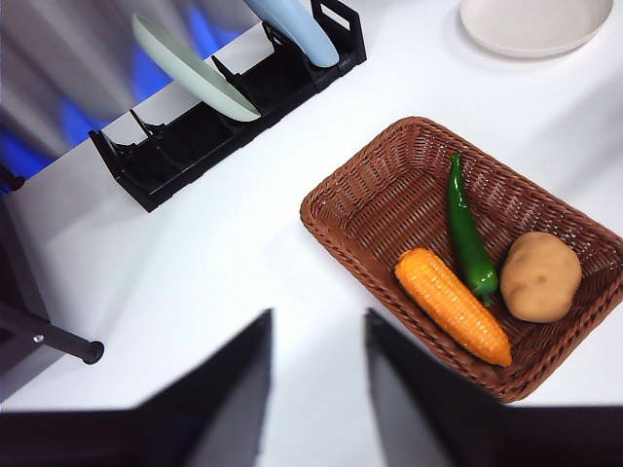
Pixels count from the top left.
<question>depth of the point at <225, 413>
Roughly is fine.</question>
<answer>I'd say 8 cm.</answer>
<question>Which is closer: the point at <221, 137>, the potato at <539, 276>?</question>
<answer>Looks like the potato at <539, 276>.</answer>
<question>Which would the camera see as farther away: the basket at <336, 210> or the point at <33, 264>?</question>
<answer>That would be the point at <33, 264>.</answer>
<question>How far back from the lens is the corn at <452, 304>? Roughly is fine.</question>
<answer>Estimated at 41 cm.</answer>
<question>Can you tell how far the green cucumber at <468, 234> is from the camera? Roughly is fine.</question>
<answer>The green cucumber at <468, 234> sits about 46 cm away.</answer>
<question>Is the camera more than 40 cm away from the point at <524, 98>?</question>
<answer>yep</answer>
